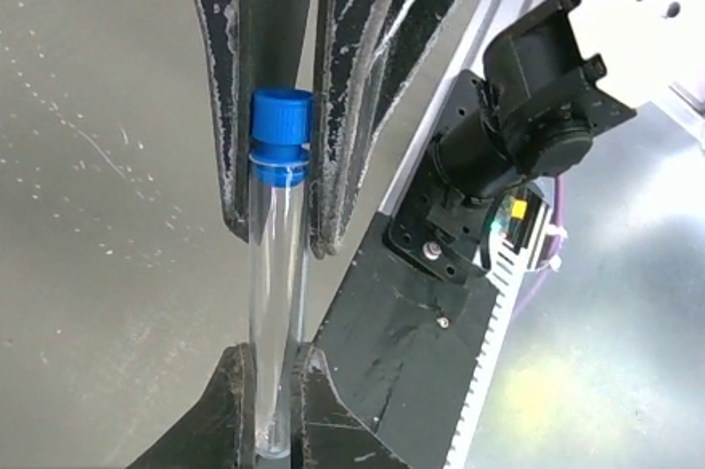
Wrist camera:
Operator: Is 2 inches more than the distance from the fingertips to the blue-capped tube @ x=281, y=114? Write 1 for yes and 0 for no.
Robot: 0
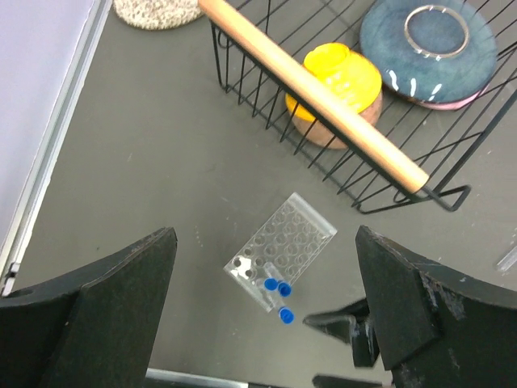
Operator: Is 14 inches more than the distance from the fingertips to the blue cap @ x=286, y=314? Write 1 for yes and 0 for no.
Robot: 1
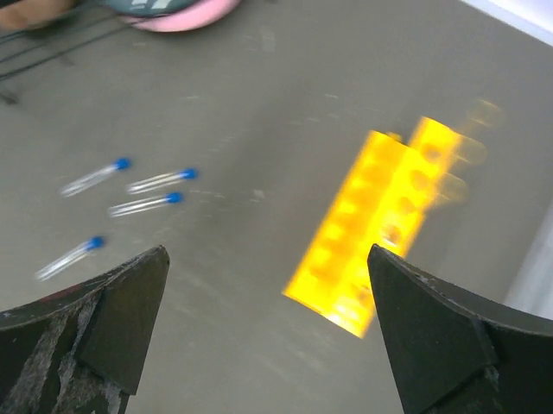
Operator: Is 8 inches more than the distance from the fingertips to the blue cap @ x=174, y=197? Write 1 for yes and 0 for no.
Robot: 0
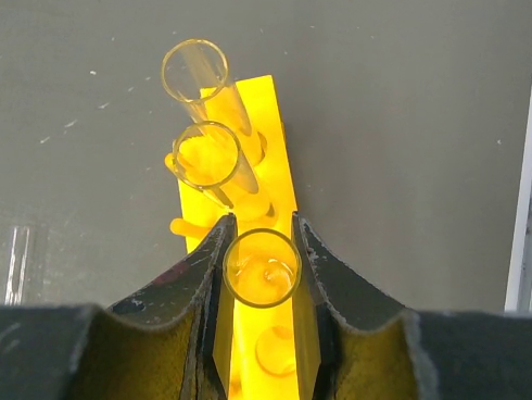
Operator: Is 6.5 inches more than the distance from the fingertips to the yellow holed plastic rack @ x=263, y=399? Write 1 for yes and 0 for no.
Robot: 1
